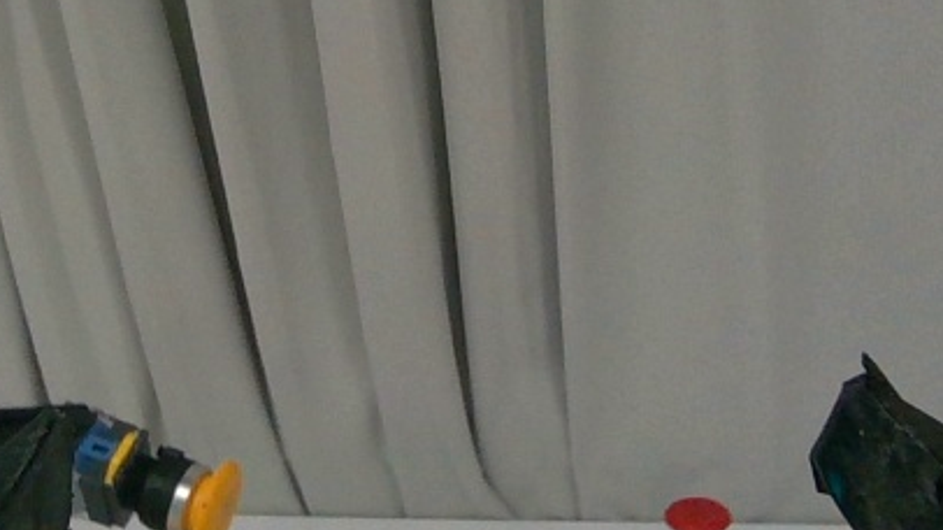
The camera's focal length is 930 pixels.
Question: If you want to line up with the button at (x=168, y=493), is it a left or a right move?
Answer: left

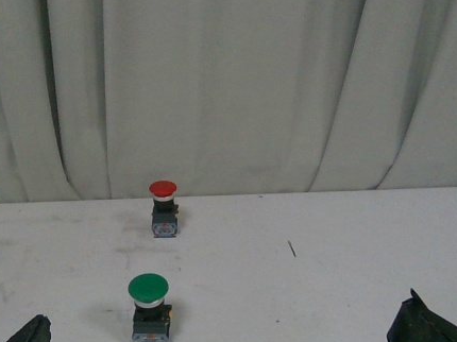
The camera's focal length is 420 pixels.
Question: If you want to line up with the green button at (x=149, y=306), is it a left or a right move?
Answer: left

